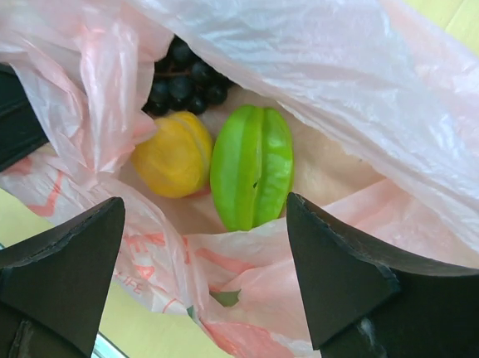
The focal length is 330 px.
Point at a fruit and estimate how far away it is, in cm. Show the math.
Location: (251, 166)
Edge pixels: (251, 105), (251, 227)
Apparent size = 227 - 105 = 122 px
Actual size ≈ 8.0 cm
Depth = focal length · actual size / apparent size = 330 · 8.0 / 122 = 21.6 cm
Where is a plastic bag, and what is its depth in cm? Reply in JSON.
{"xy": [100, 45], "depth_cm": 15.1}
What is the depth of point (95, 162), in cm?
16.3
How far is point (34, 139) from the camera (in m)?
0.169
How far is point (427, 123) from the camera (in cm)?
14.3
